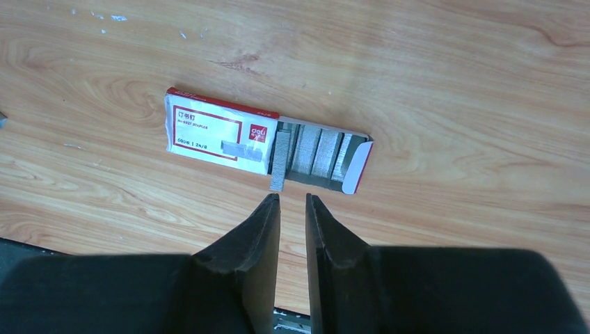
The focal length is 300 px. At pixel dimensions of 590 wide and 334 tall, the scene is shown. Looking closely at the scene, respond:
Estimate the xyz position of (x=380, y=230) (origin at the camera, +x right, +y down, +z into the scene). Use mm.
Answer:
(63, 46, 212)

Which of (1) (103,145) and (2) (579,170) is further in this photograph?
(1) (103,145)

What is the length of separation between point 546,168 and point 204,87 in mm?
210

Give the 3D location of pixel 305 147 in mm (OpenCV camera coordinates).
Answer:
(8, -11, 182)

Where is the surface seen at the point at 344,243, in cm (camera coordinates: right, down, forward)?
(1.5, 2.2, 8.3)

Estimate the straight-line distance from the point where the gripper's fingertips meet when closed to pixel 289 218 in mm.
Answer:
72

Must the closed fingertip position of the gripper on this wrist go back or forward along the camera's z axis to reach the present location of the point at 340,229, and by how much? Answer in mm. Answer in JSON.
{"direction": "back", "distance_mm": 54}

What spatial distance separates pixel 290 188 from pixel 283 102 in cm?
6.0

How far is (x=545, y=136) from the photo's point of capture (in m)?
0.167

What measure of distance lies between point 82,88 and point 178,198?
0.313 ft

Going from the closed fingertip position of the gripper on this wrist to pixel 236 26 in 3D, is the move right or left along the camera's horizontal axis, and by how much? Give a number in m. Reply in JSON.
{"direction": "left", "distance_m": 0.030}

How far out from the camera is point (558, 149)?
6.67 inches

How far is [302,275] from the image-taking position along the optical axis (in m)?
0.244

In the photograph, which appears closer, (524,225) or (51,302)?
(51,302)

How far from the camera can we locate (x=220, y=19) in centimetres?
16.1

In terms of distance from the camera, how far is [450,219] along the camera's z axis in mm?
201

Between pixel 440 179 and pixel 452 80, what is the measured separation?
62 millimetres

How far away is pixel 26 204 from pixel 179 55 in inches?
7.82

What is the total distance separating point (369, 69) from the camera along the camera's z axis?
16.3 centimetres

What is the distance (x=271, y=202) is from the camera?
12.9 cm

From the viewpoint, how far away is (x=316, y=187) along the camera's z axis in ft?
0.662

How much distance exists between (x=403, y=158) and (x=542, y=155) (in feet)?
0.257

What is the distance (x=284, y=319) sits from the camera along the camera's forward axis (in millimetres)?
271

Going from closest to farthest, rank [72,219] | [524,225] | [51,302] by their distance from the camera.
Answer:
[51,302]
[524,225]
[72,219]

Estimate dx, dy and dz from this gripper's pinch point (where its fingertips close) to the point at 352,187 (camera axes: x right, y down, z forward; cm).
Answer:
(3.8, -0.4, 3.7)

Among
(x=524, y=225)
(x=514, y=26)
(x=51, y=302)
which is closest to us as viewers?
(x=51, y=302)
